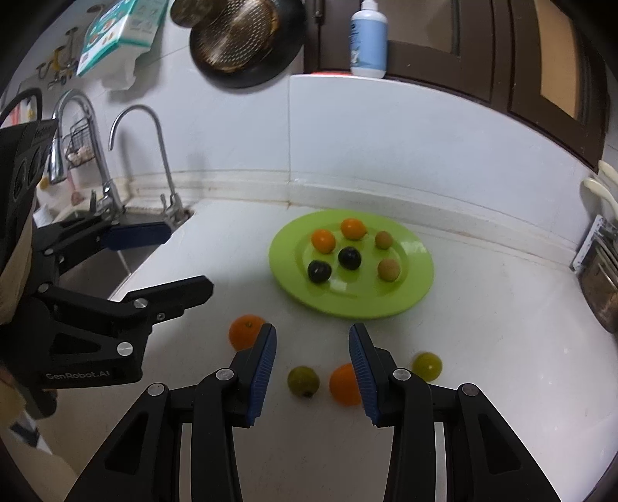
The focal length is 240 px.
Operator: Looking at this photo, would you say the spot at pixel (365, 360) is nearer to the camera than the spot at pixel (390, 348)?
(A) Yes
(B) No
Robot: (A)
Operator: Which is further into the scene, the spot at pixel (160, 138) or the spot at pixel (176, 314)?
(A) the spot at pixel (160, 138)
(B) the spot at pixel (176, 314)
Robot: (A)
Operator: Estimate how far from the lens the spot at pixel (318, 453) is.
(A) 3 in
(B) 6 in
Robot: (B)
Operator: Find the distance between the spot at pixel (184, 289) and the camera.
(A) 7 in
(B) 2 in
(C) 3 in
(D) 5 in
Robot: (D)
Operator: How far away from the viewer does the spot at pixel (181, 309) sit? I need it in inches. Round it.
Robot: 4 in
